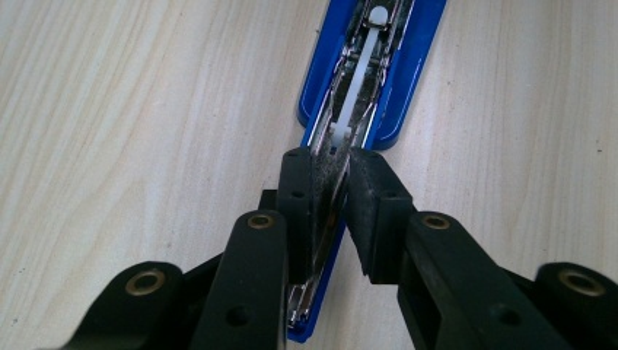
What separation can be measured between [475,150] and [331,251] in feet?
0.303

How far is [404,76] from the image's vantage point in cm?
14.5

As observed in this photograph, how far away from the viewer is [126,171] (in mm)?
151

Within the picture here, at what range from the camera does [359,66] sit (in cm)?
12.5

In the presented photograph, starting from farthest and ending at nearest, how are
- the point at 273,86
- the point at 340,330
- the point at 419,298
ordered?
the point at 273,86
the point at 340,330
the point at 419,298

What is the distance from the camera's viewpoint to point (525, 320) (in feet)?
0.162

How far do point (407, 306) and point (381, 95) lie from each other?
8.1 cm

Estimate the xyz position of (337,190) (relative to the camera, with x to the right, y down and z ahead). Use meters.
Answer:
(0.009, 0.005, 0.103)

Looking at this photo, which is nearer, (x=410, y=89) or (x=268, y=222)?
(x=268, y=222)

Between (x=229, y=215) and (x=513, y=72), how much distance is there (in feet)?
0.514

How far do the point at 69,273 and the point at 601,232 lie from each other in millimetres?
237

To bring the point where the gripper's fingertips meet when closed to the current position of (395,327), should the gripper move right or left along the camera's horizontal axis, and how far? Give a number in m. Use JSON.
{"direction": "right", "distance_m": 0.026}

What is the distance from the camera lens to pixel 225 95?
0.159 meters

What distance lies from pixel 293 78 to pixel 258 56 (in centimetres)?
2.2

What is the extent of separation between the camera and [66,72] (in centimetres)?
16.5

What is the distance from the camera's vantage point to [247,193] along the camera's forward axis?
0.146 m

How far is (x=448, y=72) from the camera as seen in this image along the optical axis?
6.25 inches

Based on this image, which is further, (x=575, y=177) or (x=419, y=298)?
(x=575, y=177)

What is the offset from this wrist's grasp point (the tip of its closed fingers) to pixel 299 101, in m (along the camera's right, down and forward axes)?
(-0.014, -0.036, 0.035)

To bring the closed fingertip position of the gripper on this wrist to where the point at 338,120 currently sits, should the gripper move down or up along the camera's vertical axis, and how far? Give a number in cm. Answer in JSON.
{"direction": "up", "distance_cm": 2.0}

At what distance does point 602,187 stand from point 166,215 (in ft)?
0.656

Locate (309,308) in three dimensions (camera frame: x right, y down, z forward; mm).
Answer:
(0, 42, 99)

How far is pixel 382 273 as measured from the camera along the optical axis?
0.084 meters

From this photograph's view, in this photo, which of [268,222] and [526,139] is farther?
[526,139]

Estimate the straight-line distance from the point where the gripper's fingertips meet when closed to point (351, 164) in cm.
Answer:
1.4

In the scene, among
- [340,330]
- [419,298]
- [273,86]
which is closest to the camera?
[419,298]

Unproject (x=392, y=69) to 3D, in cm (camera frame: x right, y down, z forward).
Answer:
(3.5, -4.4, 13.1)
